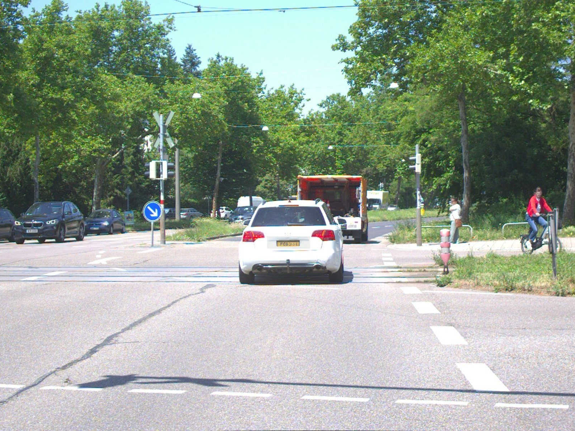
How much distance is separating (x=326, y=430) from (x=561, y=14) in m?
35.3

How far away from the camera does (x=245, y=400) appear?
29.2 ft

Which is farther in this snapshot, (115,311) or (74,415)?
(115,311)

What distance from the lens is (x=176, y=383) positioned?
971 cm

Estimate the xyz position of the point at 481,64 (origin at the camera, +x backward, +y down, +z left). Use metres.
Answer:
(-43.91, -5.38, -6.93)

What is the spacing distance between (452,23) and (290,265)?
112 ft

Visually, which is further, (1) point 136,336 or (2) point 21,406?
(1) point 136,336

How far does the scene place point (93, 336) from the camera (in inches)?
509

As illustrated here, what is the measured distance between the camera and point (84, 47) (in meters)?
69.6

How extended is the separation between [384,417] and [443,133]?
172 feet

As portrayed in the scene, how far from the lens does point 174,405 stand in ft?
28.5

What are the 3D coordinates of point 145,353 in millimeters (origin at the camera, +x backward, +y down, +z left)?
(-11570, 1284, 1331)

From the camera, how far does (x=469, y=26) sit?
157ft

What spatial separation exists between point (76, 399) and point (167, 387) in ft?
2.73

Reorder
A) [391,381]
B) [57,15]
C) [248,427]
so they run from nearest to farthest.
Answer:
1. [248,427]
2. [391,381]
3. [57,15]

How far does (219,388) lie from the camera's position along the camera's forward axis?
9.55 m

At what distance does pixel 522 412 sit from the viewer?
8.36 meters

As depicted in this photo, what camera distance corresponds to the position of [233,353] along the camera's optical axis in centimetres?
1161

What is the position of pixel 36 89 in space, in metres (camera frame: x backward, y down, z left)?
(-66.12, -6.71, 13.44)

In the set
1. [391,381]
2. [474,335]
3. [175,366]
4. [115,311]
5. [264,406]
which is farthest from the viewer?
[115,311]

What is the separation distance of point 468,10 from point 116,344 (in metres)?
39.3

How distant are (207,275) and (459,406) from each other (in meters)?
15.3

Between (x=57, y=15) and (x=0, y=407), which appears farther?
(x=57, y=15)
